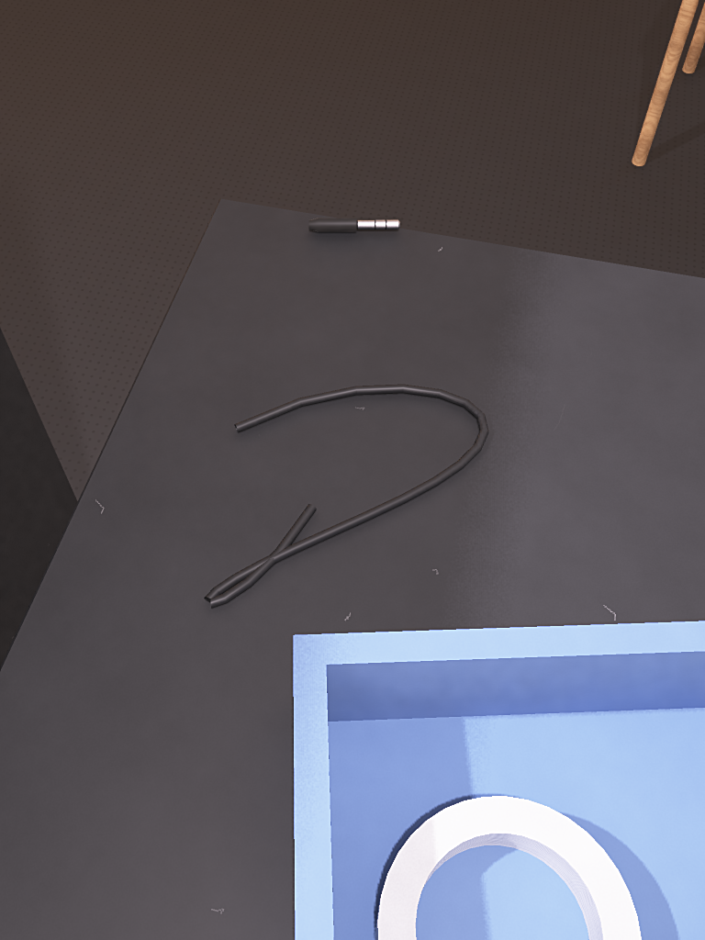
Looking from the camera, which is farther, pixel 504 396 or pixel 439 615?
pixel 504 396

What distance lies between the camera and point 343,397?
1.821ft

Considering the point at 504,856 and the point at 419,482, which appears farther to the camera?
the point at 419,482

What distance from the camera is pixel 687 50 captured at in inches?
85.77

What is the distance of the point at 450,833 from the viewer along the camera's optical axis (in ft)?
1.28

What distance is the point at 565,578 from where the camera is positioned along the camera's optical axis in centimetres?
49.1

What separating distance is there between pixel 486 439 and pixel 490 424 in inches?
0.44

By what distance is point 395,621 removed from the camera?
47.6 centimetres

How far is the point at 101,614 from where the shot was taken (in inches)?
18.73

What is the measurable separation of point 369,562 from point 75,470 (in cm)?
109.4

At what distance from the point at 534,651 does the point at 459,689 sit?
4.5 cm

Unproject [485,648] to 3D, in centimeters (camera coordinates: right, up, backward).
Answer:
(5.6, -7.6, -38.8)

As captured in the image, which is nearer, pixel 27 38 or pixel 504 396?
pixel 504 396

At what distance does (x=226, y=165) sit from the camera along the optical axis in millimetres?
1921

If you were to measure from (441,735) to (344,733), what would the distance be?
0.152ft

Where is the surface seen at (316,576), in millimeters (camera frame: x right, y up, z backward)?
(-19, -57, -490)

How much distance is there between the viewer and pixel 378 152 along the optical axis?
6.401ft

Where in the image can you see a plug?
[350,225]
